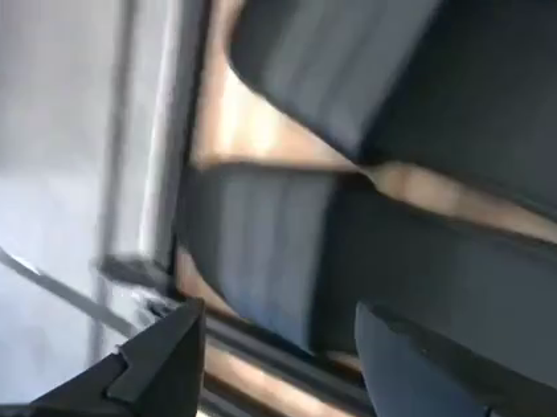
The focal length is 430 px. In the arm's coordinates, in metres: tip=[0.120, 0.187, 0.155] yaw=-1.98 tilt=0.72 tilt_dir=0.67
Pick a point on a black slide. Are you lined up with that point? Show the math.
Black slide: at (499, 92)
Going straight down, the gripper lands at: (432, 272)
Gap right in the image ≈ 0.029 m
Gap up in the image ≈ 0.088 m
Image right, in the arm's axes = (cos(yaw), sin(yaw)) = (cos(-1.98), sin(-1.98)) = (-0.398, -0.917)
Image up, in the arm's axes = (-sin(yaw), cos(yaw)) = (0.917, -0.398)
Move = gap right * image right + gap up * image up = 0.029 * (-0.398, -0.917) + 0.088 * (0.917, -0.398) = (0.069, -0.062) m
New position = tip + move = (0.120, 0.187) + (0.069, -0.062) = (0.189, 0.125) m
Distance to move = sqrt(0.069^2 + (-0.062)^2) = 0.093 m
Lined up (within 0.02 m)? 0.093 >= 0.02, so no
